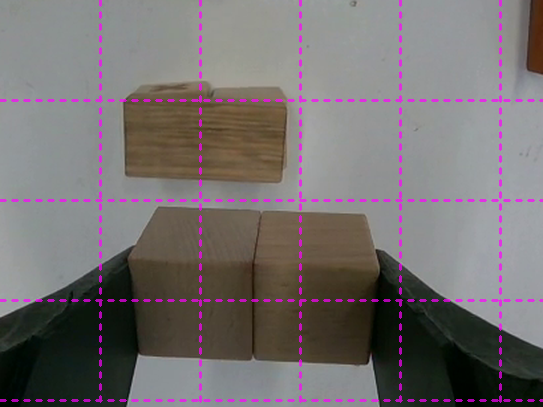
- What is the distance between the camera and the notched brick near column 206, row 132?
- Somewhere near 19.4 cm.
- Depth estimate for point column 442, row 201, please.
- Around 25.9 cm.
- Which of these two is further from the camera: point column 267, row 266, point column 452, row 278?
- Point column 452, row 278 lies farther out.
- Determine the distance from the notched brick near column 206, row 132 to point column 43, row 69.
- Best guess: 8.4 cm.
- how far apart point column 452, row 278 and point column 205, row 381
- That's roughly 14.4 cm.
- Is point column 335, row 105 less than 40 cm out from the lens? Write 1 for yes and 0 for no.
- 1
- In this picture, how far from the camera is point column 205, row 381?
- The camera is 28.7 cm from point column 205, row 381.
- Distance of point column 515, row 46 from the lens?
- Roughly 23.4 cm.
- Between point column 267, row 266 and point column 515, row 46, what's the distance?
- Straight line: 18.1 cm.
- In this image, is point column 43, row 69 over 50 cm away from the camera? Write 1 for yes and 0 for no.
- 0
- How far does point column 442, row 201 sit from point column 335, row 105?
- roughly 7.4 cm
